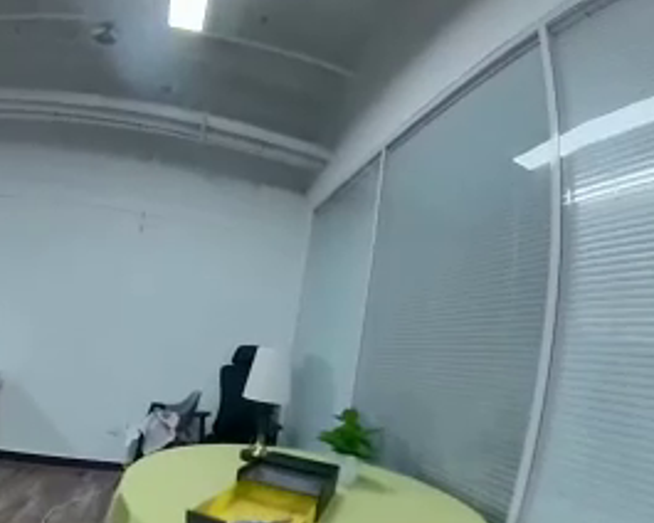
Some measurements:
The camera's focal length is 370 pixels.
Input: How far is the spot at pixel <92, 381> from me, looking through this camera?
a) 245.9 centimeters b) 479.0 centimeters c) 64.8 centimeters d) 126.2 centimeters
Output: a
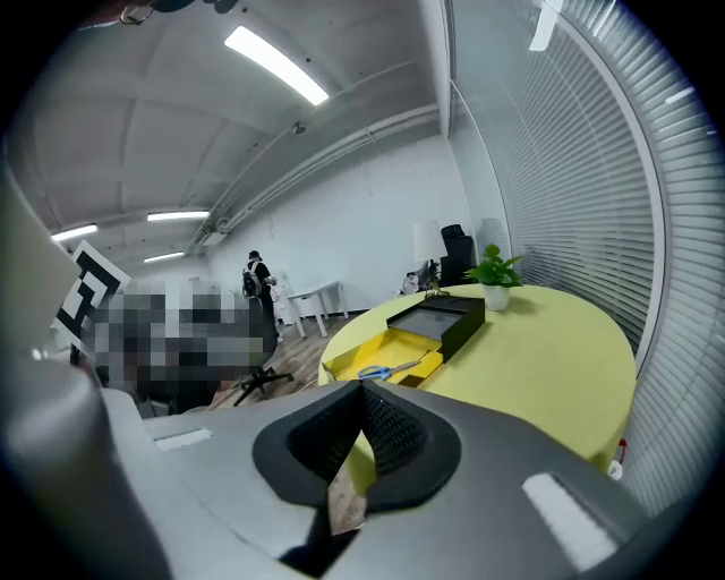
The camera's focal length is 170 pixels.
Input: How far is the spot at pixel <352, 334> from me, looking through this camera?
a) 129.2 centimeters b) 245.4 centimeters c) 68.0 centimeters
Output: c
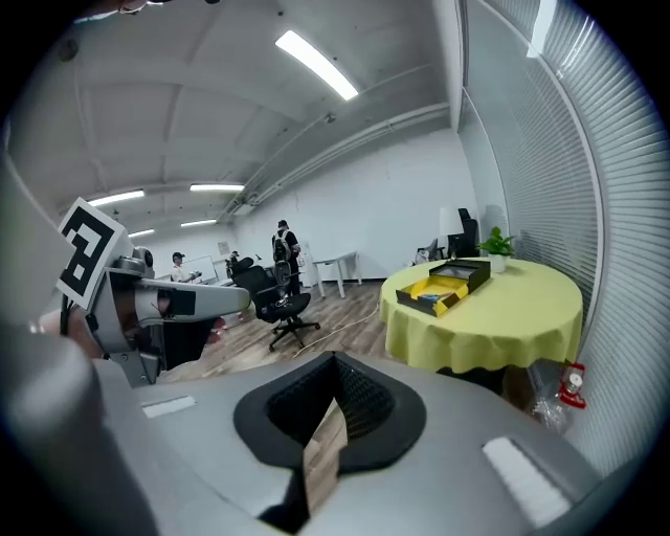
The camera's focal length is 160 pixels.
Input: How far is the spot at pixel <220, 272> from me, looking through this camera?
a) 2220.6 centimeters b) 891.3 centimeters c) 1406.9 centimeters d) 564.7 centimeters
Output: d
